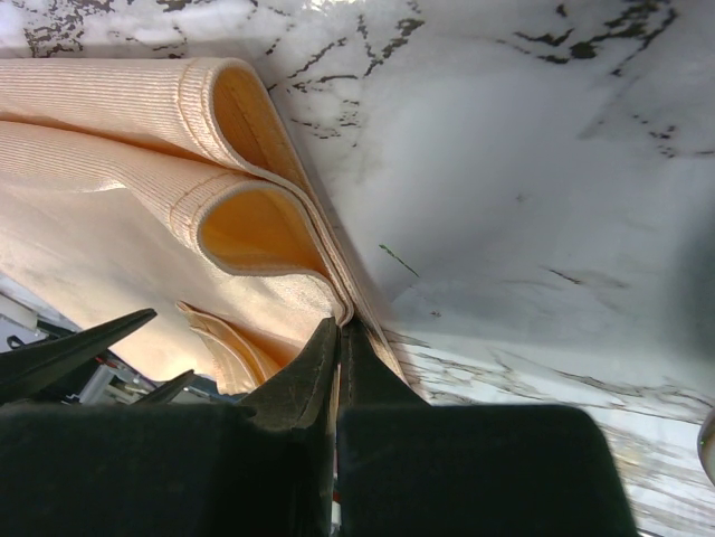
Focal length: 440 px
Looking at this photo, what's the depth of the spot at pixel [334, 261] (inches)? 4.3 in
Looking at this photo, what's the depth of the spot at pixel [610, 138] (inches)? 2.3 in
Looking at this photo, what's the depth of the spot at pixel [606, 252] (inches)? 3.0 in
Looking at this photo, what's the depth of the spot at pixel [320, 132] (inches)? 3.1 in
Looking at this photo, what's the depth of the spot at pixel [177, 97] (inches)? 2.7 in
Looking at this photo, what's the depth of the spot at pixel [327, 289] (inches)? 4.7 in
